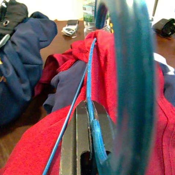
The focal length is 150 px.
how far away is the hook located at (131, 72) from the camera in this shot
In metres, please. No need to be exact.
0.05

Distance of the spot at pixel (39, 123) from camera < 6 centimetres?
No.

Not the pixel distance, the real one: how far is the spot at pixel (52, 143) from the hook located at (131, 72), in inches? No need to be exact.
4

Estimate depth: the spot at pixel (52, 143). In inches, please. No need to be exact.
5

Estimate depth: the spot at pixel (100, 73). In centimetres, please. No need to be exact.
16

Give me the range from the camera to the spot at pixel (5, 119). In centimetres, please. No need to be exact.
22

